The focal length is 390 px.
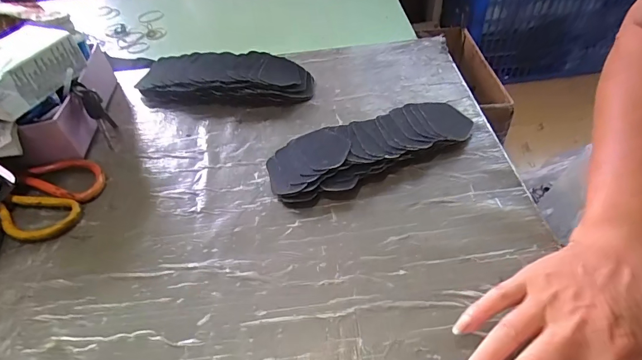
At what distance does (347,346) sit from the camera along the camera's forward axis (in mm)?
291

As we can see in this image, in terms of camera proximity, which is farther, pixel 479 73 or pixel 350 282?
pixel 479 73

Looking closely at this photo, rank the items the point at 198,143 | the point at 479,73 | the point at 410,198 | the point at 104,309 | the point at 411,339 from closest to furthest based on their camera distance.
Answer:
the point at 411,339
the point at 104,309
the point at 410,198
the point at 198,143
the point at 479,73

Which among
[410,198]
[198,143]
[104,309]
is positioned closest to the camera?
[104,309]

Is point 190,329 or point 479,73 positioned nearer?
point 190,329

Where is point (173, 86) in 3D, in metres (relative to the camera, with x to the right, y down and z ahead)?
(-0.182, -0.115, 0.485)

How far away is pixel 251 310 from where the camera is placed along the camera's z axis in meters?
0.316

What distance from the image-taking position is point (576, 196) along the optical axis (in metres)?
0.860

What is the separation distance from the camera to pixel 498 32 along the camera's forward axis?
1.793m

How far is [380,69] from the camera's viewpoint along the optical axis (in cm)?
53.7

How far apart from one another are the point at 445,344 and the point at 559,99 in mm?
1843

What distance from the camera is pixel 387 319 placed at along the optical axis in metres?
0.301

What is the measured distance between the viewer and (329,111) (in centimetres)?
47.9

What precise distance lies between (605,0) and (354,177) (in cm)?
191.5

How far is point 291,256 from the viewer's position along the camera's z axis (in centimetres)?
34.7

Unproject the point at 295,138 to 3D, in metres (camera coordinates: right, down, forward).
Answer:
(-0.029, -0.046, 0.433)

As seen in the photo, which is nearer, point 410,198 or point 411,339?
point 411,339

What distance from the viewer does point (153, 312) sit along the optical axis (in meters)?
0.321

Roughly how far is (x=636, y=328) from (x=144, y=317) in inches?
13.38

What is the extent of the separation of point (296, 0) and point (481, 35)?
113.4 centimetres

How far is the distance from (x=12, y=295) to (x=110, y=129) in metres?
0.207

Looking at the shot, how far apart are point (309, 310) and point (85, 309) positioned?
0.185 m

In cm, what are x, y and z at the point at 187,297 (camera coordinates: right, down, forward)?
(-11.1, 9.8, 32.8)
